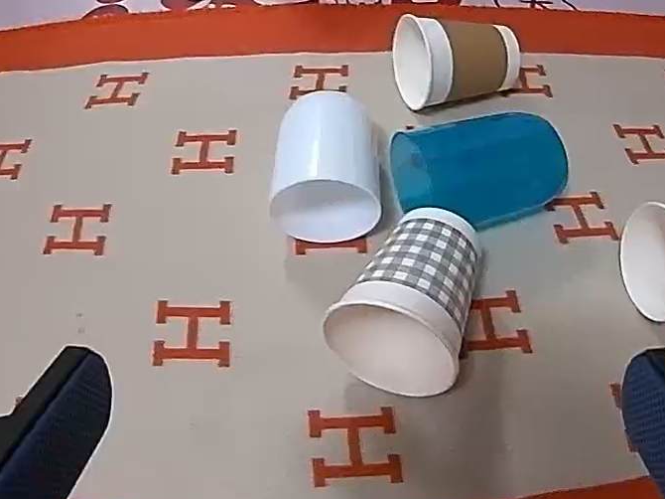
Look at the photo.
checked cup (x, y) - column 408, row 303
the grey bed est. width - not visible
